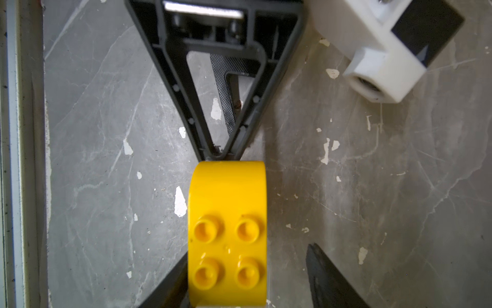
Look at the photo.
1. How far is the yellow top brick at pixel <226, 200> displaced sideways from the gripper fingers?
Left: 0.010 meters
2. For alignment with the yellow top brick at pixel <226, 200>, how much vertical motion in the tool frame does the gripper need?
Up: 0.041 meters
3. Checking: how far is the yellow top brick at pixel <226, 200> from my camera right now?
0.070 meters
